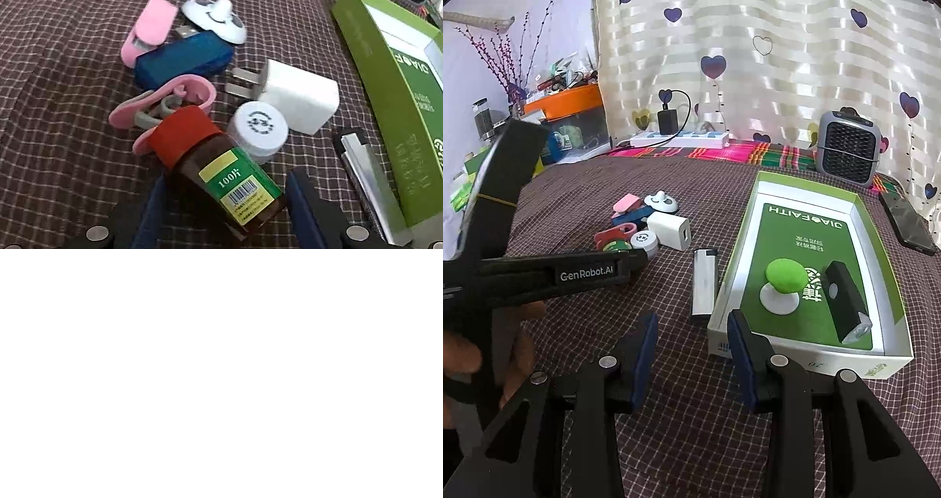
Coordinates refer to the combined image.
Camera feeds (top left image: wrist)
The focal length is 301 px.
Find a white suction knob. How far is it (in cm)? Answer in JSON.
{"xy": [218, 18], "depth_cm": 17.2}
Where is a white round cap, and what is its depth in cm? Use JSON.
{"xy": [258, 128], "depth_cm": 13.3}
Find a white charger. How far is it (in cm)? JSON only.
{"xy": [299, 98], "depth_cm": 14.0}
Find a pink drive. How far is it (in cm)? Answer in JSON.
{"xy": [150, 30], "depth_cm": 14.5}
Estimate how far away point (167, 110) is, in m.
0.130
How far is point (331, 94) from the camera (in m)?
0.142
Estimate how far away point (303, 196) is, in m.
0.095
